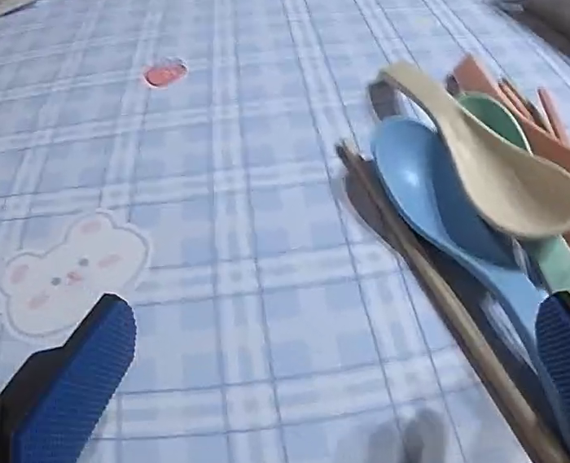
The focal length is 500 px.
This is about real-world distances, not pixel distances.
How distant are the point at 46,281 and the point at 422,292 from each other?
14.6cm

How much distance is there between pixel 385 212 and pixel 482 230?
0.041 meters

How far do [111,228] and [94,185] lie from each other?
30mm

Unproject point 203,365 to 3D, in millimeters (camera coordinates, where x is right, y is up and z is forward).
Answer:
(-27, -45, 163)

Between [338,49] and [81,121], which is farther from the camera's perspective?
[338,49]

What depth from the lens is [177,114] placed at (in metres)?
0.252

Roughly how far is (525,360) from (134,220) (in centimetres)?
16.1

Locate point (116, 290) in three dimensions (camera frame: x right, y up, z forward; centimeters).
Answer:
(-6.5, -2.4, 18.4)

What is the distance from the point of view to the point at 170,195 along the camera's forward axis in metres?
0.215

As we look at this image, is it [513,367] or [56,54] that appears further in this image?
[56,54]

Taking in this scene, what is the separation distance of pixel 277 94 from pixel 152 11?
0.499 ft

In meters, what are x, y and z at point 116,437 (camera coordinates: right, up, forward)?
(-0.055, -0.068, 0.147)

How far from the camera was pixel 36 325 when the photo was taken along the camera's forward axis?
174 mm

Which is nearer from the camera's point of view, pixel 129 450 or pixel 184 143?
pixel 129 450

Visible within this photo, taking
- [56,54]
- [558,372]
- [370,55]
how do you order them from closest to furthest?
[558,372]
[370,55]
[56,54]

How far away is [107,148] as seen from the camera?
0.781 feet

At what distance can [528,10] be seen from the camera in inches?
12.60

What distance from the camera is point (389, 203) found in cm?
20.1

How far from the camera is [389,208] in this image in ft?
0.656

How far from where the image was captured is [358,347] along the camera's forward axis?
0.539 ft

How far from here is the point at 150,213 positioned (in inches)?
8.23

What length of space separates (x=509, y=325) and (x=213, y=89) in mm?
192

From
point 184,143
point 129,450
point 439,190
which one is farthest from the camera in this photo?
point 184,143
